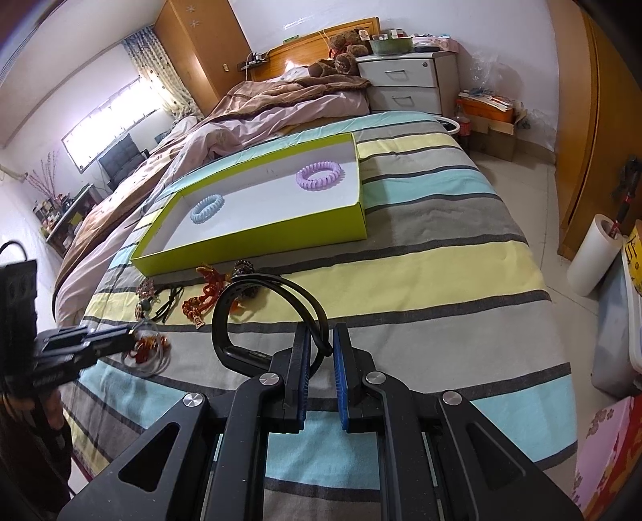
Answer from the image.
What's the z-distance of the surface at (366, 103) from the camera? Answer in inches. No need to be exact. approx. 40 in
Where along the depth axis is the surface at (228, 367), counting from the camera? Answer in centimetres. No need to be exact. approx. 12 cm
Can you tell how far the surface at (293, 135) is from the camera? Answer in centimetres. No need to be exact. approx. 39 cm
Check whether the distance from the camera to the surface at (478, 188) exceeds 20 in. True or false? false
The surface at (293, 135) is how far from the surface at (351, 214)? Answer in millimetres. approx. 305 mm
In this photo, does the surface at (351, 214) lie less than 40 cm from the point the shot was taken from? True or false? true
